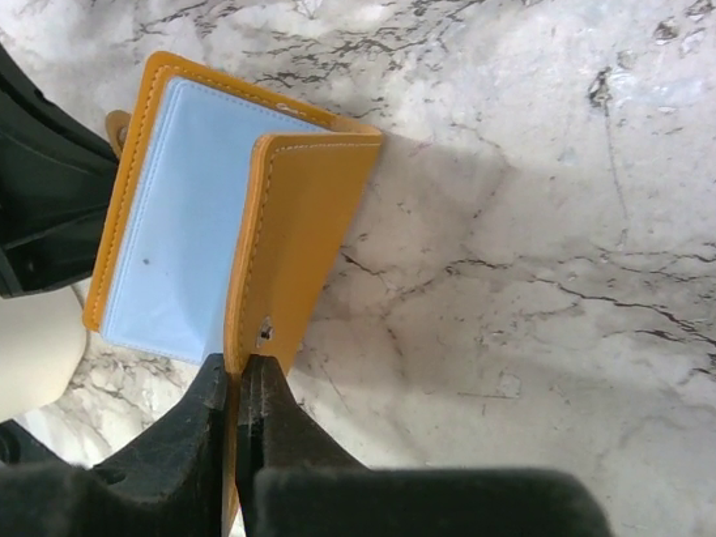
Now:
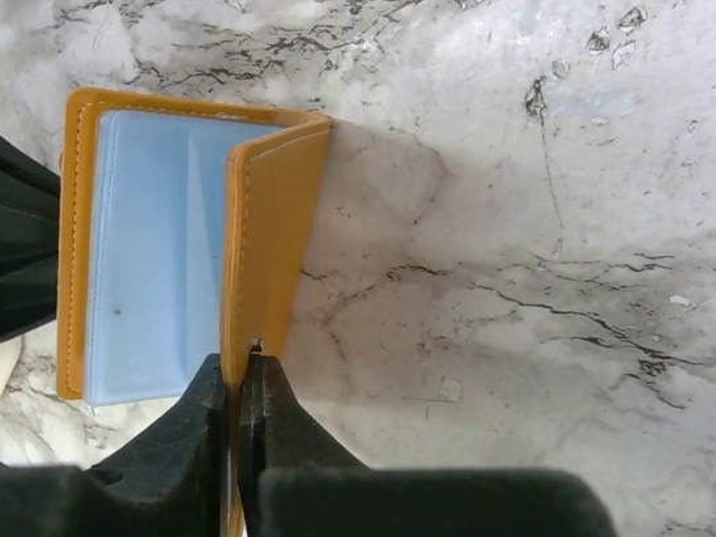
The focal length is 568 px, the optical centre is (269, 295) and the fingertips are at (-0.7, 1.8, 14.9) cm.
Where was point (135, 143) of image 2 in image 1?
[194, 113]
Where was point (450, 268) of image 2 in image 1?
[510, 261]
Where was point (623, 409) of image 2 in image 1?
[693, 406]
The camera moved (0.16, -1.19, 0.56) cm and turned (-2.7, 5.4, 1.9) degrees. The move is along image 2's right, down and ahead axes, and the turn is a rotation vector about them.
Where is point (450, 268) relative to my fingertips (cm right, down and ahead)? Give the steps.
In image 1: (510, 261)
Lens distortion: small
Without the rotation = (510, 261) rotated by (2.7, -5.4, -1.9) degrees = (448, 229)
Shift in y = 229 − 268 = -39 px
Pixels from centre = 229 − 295 = -66 px
Depth = (focal length × move down − pixels from centre × move ahead) ÷ shift = (568 × (-1.19) − (-66) × 0.56) ÷ (-39) = (-675.92 − (-36.96)) ÷ (-39) = -638.96 ÷ (-39) = 16.4 cm
Right of the camera = (x − centre x) × depth ÷ focal length = (450 − 269) × 16.4 ÷ 568 = 5.2 cm
Down from the camera = (y − centre y) × depth ÷ focal length = (268 − 295) × 16.4 ÷ 568 = -0.8 cm
From the fingertips = (right, down, depth) − fingertips = (5.2, -0.8, 16.4) − (-0.7, 1.8, 14.9) = (5.9, -2.6, 1.5) cm
Would closing now pinch that exact spot? no
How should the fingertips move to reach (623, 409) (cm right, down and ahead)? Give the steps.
In image 1: (693, 406)
Lens distortion: small
Without the rotation = (693, 406) rotated by (2.7, -5.4, -1.9) degrees = (615, 360)
Shift in y = 360 − 409 = -49 px
Pixels from centre = 360 − 295 = 65 px
Depth = (focal length × move down − pixels from centre × move ahead) ÷ shift = (568 × (-1.19) − 65 × 0.56) ÷ (-49) = (-675.92 − 36.4) ÷ (-49) = -712.32 ÷ (-49) = 14.5 cm
Right of the camera ≈ 9.2 cm
Down from the camera ≈ 3.0 cm
From the fingertips = (right, down, depth) − fingertips = (9.2, 3.0, 14.5) − (-0.7, 1.8, 14.9) = (9.9, 1.2, -0.4) cm
Would closing now pinch that exact spot? no
